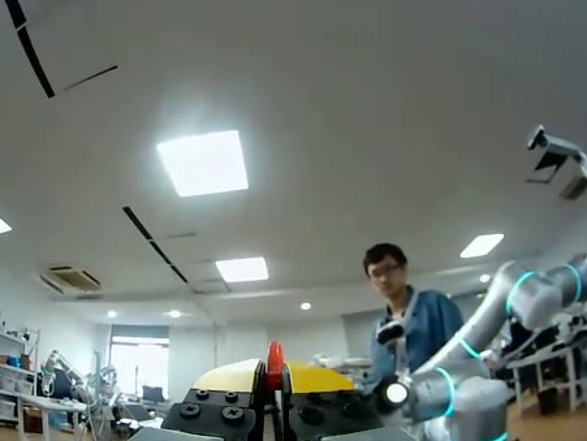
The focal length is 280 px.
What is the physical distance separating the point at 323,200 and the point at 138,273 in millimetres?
2607

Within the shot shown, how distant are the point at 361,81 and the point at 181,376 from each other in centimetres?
566.4

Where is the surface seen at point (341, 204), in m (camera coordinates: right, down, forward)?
(0.455, -0.150, 2.584)

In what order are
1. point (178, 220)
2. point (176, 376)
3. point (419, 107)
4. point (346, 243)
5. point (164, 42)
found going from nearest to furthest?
point (164, 42)
point (419, 107)
point (178, 220)
point (346, 243)
point (176, 376)

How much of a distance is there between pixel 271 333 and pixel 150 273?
2.77m

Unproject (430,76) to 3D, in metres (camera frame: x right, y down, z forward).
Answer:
(0.906, -0.967, 1.479)

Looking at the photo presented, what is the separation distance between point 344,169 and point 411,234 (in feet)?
5.08

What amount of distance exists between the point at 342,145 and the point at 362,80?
558 mm

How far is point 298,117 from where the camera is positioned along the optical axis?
173.7 cm

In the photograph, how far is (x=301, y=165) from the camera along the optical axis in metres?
2.11

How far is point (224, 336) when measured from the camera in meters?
5.01

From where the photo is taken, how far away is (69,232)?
7.502 feet

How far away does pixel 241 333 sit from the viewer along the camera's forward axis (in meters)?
5.02

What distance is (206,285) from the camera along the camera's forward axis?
12.152ft

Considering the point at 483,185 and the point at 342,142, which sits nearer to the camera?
the point at 342,142

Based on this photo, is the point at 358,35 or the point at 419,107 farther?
the point at 419,107

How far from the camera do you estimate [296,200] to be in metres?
2.46

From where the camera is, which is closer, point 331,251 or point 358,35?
point 358,35

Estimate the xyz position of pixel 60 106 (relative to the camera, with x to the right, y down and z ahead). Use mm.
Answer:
(-1525, -821, 1229)

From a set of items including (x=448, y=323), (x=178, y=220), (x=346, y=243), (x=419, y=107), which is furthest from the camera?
(x=346, y=243)

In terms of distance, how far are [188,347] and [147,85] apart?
5.08 metres

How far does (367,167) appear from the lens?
2.19 m

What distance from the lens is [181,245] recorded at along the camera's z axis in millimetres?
2813
